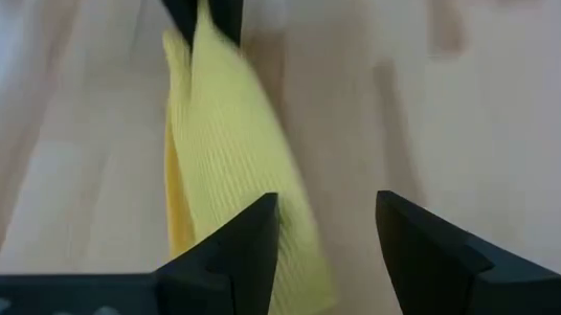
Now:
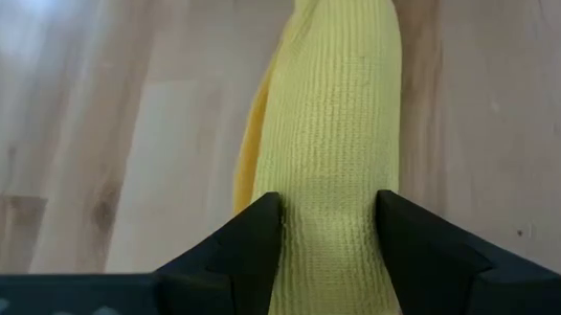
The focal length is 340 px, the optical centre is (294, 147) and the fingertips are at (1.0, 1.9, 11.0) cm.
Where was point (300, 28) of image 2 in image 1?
[182, 99]
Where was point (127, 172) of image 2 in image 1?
[8, 230]
